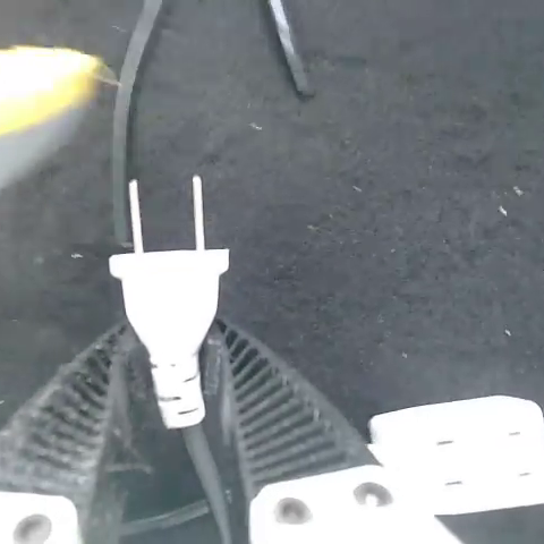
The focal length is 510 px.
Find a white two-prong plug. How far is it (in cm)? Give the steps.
Pixel: (168, 298)
Edges: (127, 315), (219, 283)
Size in the image = sqrt((219 - 127)^2 + (315 - 283)^2) = 97 px
Real size ≈ 2.3 cm
Distance = focal length * real size / size in the image = 510 * 2.3 / 97 = 12.1 cm
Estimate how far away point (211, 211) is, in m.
0.19
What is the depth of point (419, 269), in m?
0.19
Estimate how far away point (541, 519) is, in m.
0.17
